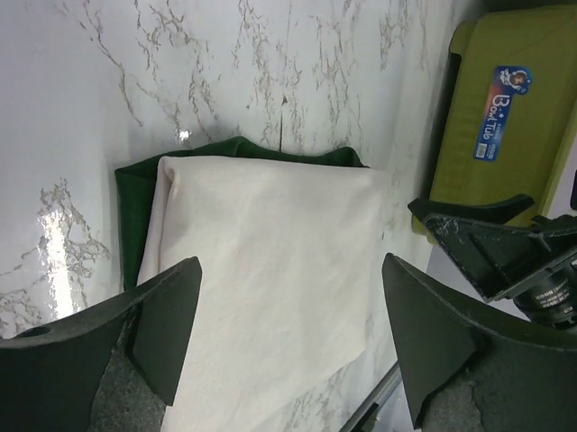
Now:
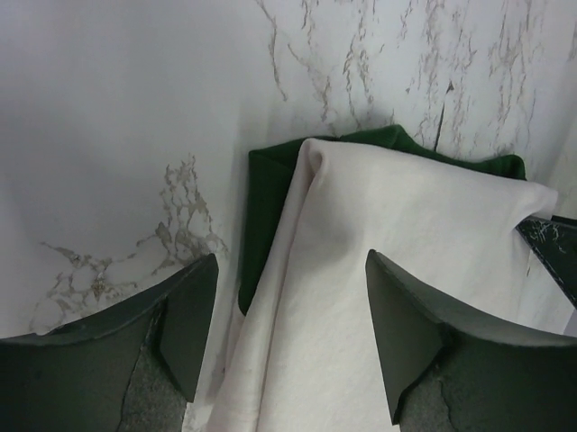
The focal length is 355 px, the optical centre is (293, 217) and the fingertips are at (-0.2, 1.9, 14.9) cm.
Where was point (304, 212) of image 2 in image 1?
[167, 215]
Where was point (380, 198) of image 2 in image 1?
[231, 196]
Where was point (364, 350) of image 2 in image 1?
[240, 316]
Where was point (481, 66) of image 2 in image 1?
[308, 81]
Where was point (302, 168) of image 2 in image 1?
[162, 180]
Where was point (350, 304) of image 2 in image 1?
[220, 281]
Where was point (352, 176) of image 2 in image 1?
[204, 181]
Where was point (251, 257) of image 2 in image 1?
[130, 256]
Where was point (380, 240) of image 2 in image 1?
[236, 229]
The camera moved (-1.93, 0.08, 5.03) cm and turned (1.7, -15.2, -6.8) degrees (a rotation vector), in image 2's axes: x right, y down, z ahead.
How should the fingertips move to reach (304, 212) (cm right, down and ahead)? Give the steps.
Same point in image 1: (167, 215)
Lens distortion: small
Without the rotation = (167, 215) rotated by (-1.7, 15.2, 6.8) degrees = (266, 217)
Disparity in x = 266 - 304 = -38 px
Pixels from centre = 266 - 293 = -27 px
Depth = (focal length * move right - pixels from centre * move ahead) / disparity = (355 * (-1.93) - (-27) * 5.03) / (-38) = (-685.15 - (-135.81)) / (-38) = -549.34 / (-38) = 14.5 cm
Right of the camera = (x - centre x) * depth / focal length = (304 - 293) * 14.5 / 355 = 0.4 cm
Down from the camera = (y - centre y) * depth / focal length = (212 - 217) * 14.5 / 355 = -0.2 cm
From the fingertips = (right, down, depth) - fingertips = (0.4, -0.2, 14.5) - (-0.2, 1.9, 14.9) = (0.6, -2.1, -0.4) cm
Between the fingers? maybe
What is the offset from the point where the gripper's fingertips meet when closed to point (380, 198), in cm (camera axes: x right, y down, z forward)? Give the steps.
Same point in image 1: (231, 196)
Lens distortion: small
Without the rotation = (231, 196) rotated by (-1.7, 15.2, 6.8) degrees = (328, 205)
Disparity in x = 328 - 380 = -52 px
Pixels from centre = 328 - 293 = 35 px
Depth = (focal length * move right - pixels from centre * move ahead) / disparity = (355 * (-1.93) - 35 * 5.03) / (-52) = (-685.15 - 176.05) / (-52) = -861.2 / (-52) = 16.6 cm
Right of the camera = (x - centre x) * depth / focal length = (380 - 293) * 16.6 / 355 = 4.1 cm
Down from the camera = (y - centre y) * depth / focal length = (198 - 217) * 16.6 / 355 = -0.9 cm
From the fingertips = (right, down, depth) - fingertips = (4.1, -0.9, 16.6) - (-0.2, 1.9, 14.9) = (4.3, -2.8, 1.7) cm
Between the fingers? no
